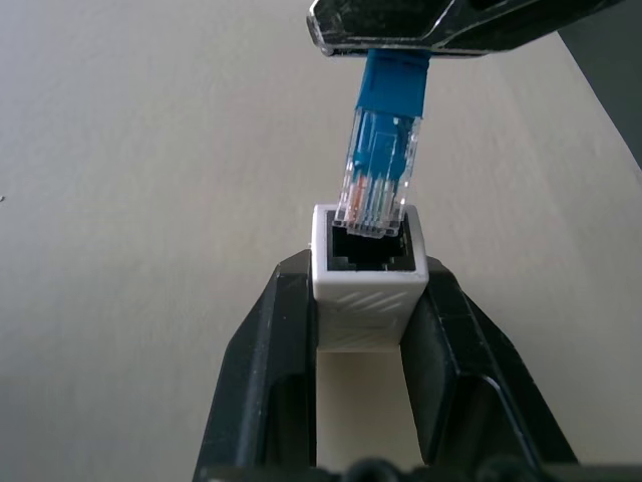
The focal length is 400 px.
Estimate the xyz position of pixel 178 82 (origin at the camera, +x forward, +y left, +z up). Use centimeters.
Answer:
(15.5, 5.7, 6.3)

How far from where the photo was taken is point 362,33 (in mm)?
66

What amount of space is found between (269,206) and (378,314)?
0.063 meters

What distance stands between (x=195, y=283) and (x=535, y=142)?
156 millimetres

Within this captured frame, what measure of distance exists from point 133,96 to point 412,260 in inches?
5.07

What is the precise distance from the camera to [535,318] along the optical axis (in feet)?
0.396

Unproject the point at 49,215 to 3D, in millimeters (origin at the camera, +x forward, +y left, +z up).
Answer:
(115, 80, 8)

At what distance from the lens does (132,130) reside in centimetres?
13.8

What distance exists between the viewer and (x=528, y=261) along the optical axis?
0.133 m

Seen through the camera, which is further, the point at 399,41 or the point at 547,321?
the point at 547,321

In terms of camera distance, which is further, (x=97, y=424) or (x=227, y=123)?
(x=227, y=123)

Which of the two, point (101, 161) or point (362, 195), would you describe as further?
point (101, 161)

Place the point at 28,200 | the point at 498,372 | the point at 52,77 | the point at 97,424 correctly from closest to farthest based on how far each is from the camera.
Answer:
1. the point at 498,372
2. the point at 97,424
3. the point at 28,200
4. the point at 52,77

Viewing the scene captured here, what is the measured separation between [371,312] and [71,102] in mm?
135

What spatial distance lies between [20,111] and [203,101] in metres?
0.062

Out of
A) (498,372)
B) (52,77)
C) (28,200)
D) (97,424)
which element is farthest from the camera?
(52,77)

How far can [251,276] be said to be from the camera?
0.367ft

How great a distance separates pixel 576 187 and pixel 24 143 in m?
0.206

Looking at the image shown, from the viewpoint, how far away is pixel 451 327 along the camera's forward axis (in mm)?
65

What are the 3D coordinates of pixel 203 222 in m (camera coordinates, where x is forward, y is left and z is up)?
(0.120, 0.036, 0.006)

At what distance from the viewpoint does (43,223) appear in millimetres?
113

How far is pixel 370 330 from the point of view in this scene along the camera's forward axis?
8.2 centimetres

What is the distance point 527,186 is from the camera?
156 mm
